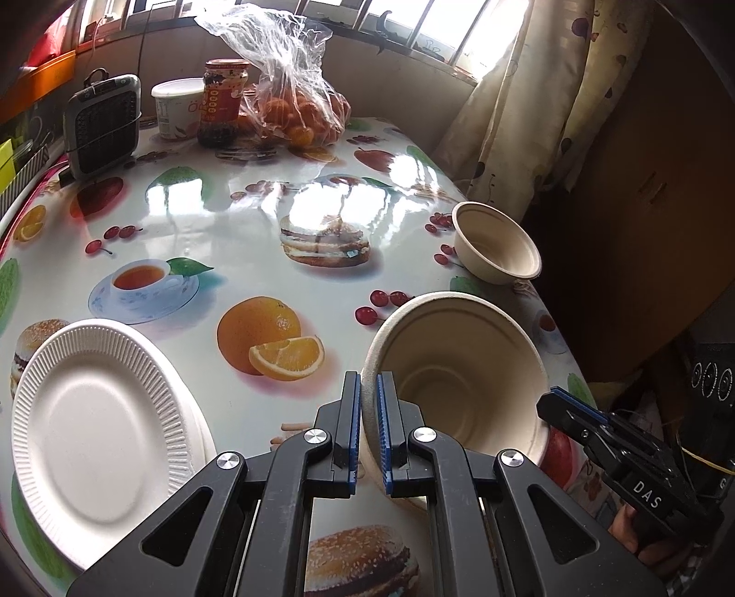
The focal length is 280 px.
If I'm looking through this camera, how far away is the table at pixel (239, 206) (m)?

0.269 m

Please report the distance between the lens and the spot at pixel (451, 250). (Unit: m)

0.347 m

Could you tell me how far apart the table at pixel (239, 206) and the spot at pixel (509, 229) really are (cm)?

34.4 cm

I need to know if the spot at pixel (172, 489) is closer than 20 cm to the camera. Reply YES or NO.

YES

